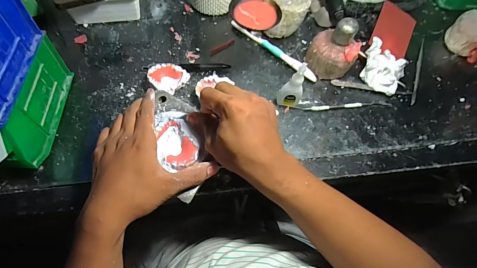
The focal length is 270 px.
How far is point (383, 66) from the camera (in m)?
0.410
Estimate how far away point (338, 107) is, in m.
0.426
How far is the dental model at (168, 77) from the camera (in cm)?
42.3
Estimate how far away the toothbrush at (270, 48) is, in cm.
46.9
